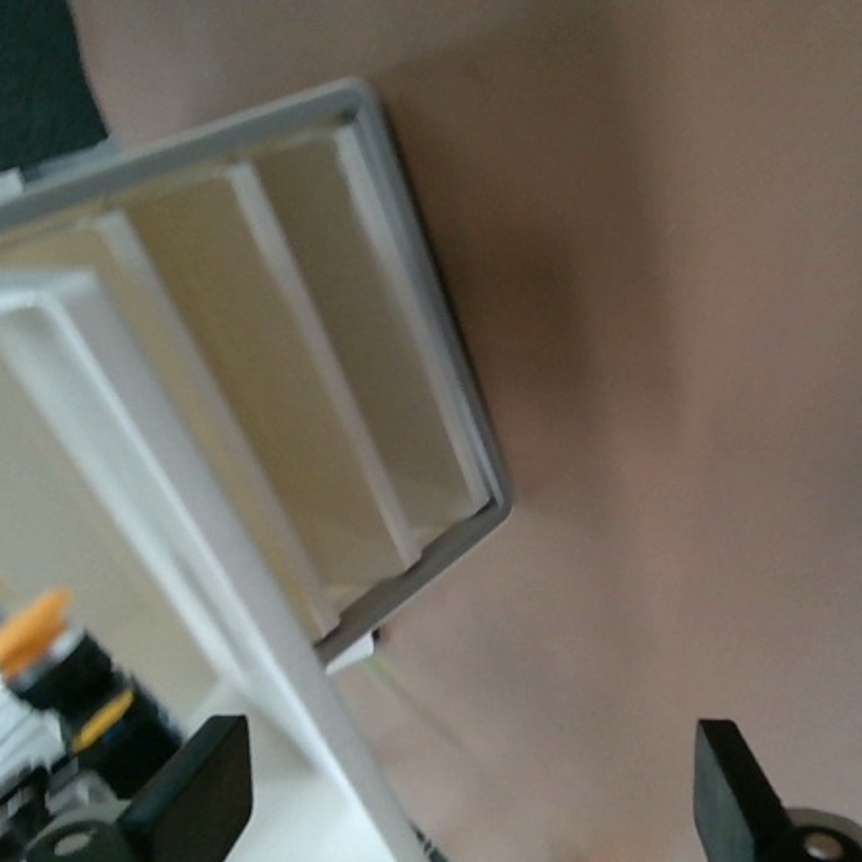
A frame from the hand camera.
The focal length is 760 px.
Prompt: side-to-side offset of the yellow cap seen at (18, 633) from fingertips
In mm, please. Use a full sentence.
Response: The side offset from the fingertips to the yellow cap seen at (18, 633) works out to 217 millimetres left.

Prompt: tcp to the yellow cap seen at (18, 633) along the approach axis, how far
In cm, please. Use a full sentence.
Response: The along-axis distance from the fingertips to the yellow cap seen at (18, 633) works out to 17.2 centimetres.

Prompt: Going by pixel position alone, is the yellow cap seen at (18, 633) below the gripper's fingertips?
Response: No.

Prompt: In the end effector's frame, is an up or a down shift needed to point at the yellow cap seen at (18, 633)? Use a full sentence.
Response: For pointing at the yellow cap seen at (18, 633), the required vertical shift in the gripper's frame is down.

